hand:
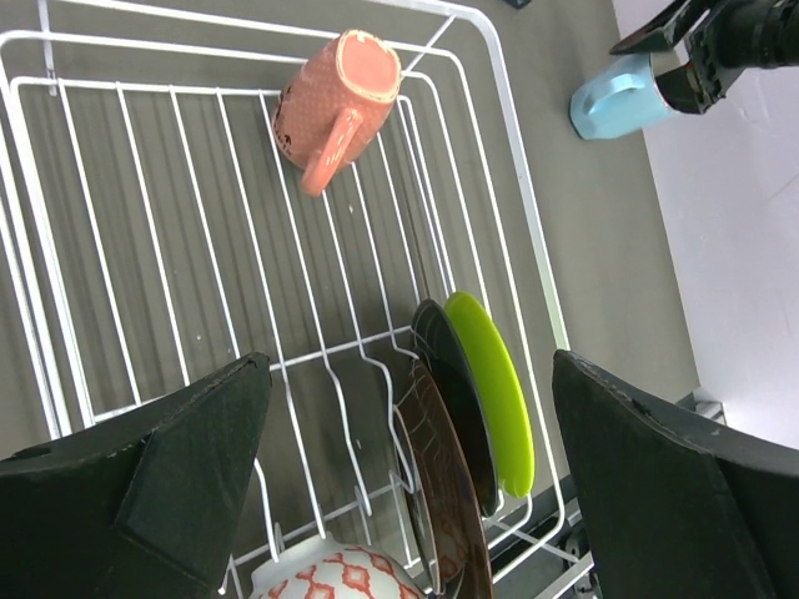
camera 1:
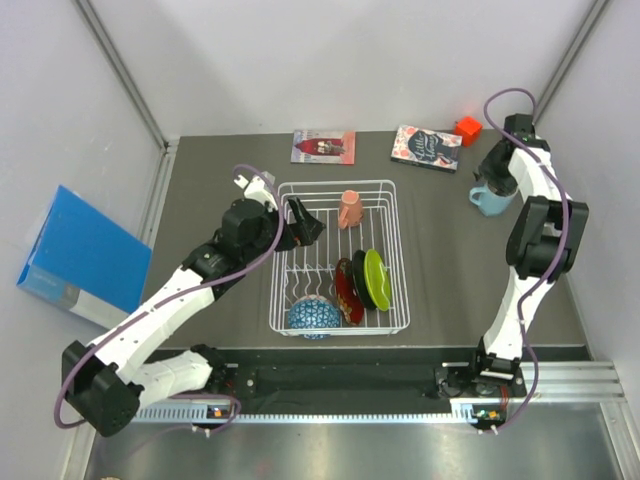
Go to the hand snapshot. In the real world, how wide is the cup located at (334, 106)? roughly 6.1cm
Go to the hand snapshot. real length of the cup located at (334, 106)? roughly 10.2cm
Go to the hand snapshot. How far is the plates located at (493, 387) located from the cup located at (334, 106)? roughly 19.4cm
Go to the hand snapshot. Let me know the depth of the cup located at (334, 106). roughly 29.2cm
